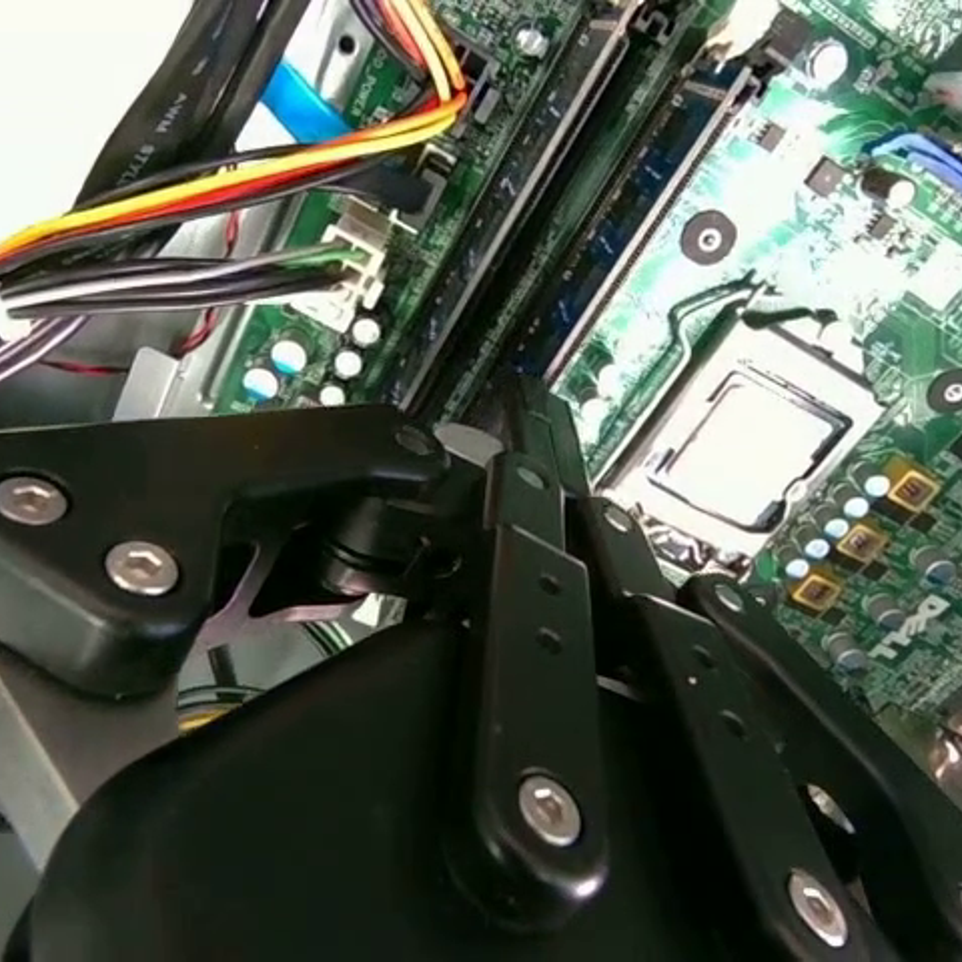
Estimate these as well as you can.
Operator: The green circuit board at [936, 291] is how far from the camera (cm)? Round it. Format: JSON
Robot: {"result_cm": 18}
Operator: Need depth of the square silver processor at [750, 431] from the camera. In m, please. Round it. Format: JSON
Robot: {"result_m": 0.19}
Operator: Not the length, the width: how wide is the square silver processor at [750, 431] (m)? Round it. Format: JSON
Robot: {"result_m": 0.05}
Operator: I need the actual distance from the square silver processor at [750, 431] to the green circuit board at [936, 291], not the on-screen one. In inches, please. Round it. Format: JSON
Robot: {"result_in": 2}
